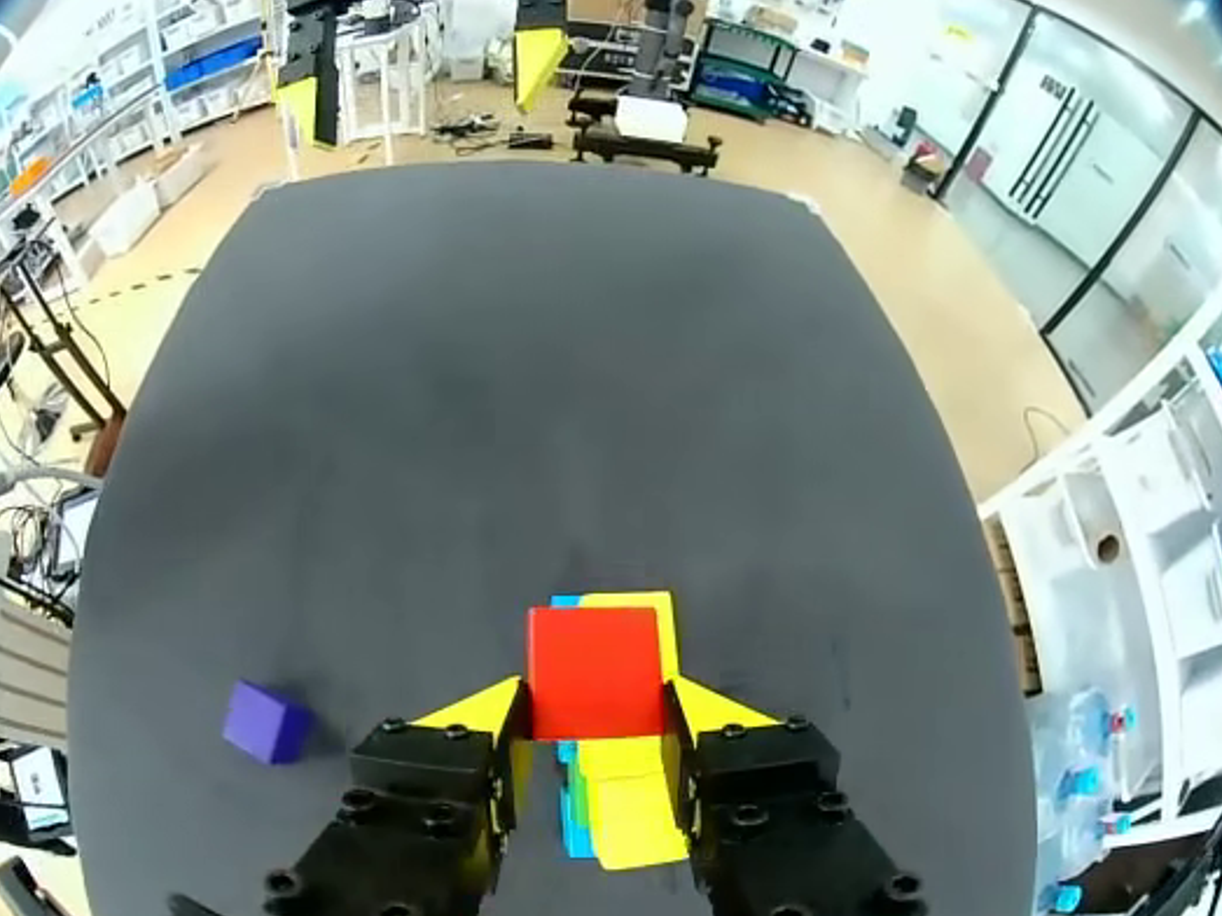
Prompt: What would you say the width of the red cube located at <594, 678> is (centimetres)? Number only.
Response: 3.1

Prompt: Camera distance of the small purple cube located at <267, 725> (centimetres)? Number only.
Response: 16.2

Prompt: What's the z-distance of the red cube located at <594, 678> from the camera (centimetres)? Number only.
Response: 10.9

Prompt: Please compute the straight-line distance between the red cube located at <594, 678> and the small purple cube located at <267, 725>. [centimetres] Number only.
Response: 16.7

